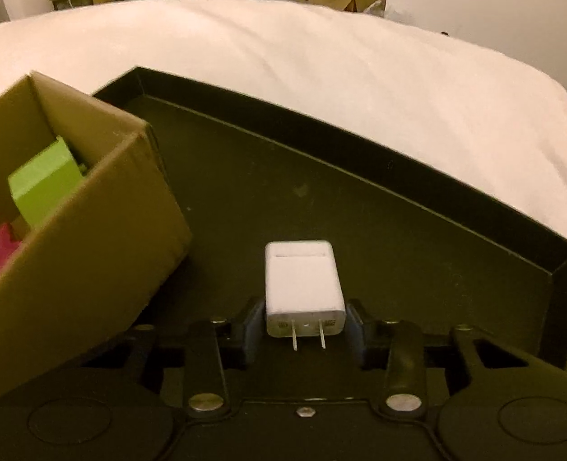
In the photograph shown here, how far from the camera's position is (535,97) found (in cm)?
27.1

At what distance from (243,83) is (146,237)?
0.22 meters

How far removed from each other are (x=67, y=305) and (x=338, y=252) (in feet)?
0.48

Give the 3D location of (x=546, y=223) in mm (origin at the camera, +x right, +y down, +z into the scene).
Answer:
(192, -4, 191)

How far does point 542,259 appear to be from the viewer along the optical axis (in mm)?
175

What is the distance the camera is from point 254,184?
0.23 meters

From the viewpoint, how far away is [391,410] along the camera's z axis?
5.3 cm

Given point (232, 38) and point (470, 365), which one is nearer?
point (470, 365)

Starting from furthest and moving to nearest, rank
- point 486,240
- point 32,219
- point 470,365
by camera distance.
point 486,240
point 32,219
point 470,365

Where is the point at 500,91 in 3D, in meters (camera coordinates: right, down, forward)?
(0.226, -0.147, 0.278)

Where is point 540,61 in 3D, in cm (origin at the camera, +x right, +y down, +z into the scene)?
(101.4, -67.6, 91.9)

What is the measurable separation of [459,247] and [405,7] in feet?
4.27

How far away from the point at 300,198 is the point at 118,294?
129 mm

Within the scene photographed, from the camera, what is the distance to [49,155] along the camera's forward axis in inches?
6.98

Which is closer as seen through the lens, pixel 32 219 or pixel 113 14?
pixel 32 219

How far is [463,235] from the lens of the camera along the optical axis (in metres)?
0.20

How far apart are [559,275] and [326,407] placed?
20.4 cm

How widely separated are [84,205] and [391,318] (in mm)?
157

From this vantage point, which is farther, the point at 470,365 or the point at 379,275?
the point at 379,275

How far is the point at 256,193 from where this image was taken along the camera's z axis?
0.740 feet

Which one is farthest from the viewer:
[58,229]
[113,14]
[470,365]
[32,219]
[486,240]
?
[113,14]

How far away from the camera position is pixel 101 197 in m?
0.12

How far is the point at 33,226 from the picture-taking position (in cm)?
17.0
